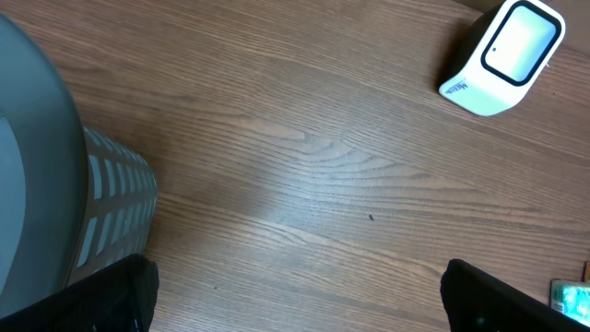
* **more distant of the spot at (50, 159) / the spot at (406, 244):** the spot at (406, 244)
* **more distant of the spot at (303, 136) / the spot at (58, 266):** the spot at (303, 136)
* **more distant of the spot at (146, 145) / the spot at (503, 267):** the spot at (503, 267)
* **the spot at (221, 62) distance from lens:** 15.1 inches
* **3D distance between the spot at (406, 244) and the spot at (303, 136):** 8.1 inches
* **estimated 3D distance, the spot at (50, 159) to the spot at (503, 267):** 21.1 inches
